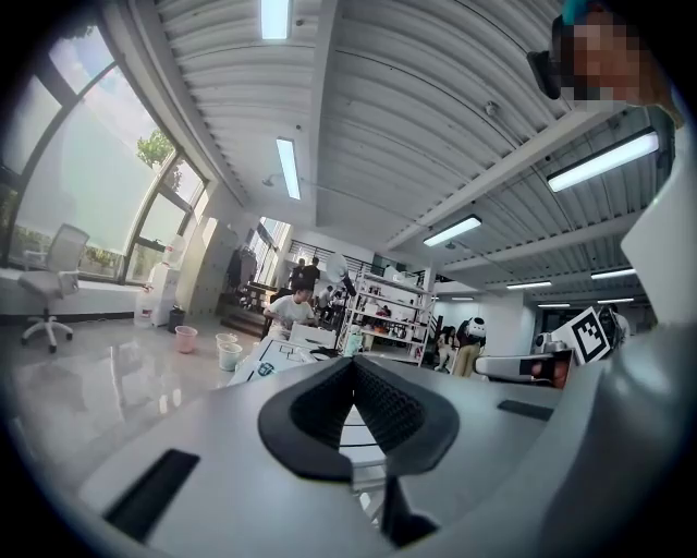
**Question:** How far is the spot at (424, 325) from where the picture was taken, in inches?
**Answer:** The spot at (424, 325) sits about 143.7 inches away.

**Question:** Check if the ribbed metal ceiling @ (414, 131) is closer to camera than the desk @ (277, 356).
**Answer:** No.

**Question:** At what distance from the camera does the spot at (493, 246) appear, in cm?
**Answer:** I'd say 276.0 centimeters.

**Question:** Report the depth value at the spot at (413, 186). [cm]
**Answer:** It's roughly 210.7 centimeters from the lens.

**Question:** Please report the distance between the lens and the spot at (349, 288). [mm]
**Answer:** About 1005 millimeters from the camera.

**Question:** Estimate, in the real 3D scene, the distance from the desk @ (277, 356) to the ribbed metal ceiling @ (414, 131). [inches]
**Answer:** My estimate is 86.1 inches.

